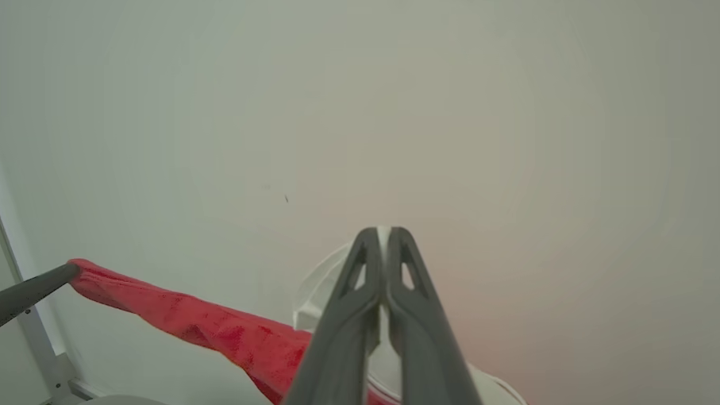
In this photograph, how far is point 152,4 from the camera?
0.546 m

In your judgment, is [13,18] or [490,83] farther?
[13,18]

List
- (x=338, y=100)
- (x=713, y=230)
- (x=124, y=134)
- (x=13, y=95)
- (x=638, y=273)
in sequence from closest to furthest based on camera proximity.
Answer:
(x=713, y=230)
(x=638, y=273)
(x=338, y=100)
(x=124, y=134)
(x=13, y=95)

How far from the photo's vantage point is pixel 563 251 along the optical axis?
0.319 m

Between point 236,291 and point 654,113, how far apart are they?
0.546m

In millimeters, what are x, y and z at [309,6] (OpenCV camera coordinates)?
(-53, -206, 411)

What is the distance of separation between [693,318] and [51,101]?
39.71 inches

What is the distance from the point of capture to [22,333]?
982 mm

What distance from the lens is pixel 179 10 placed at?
521 mm

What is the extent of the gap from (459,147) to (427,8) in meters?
0.129

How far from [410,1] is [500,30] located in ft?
0.294

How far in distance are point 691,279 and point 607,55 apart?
18.1 cm

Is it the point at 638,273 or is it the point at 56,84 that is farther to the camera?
the point at 56,84

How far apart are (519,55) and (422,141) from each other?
0.115m

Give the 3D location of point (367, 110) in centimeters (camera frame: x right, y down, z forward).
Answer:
(0.9, -9.4, 40.0)

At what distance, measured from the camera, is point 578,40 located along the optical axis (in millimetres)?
283

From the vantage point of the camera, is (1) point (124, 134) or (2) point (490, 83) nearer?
(2) point (490, 83)

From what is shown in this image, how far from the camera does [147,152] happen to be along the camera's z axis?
63.4 cm

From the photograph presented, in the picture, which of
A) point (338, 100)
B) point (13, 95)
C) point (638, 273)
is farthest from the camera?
point (13, 95)

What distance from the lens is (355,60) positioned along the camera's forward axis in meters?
0.395

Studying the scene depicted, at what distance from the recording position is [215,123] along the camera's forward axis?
532 mm

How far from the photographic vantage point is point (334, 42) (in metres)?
0.402

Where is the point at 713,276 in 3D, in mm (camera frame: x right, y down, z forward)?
(261, 55, 260)
